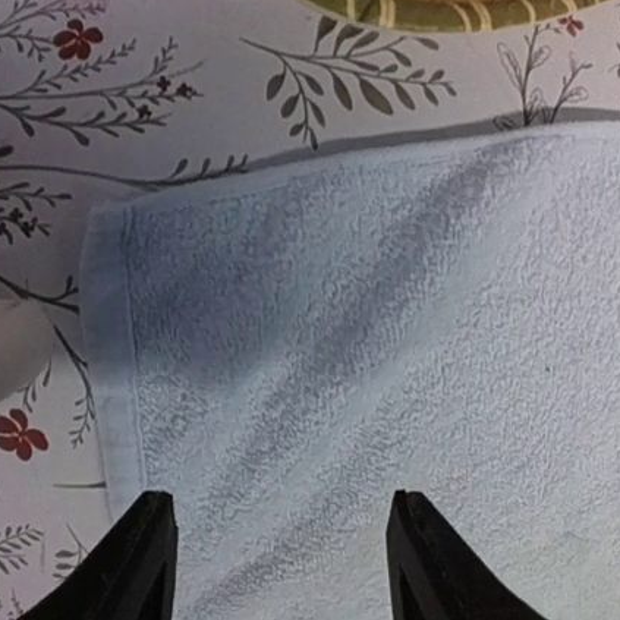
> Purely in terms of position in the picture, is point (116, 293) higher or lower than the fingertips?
higher
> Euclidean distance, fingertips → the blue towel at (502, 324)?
4.0in
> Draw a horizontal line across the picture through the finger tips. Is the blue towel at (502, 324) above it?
yes
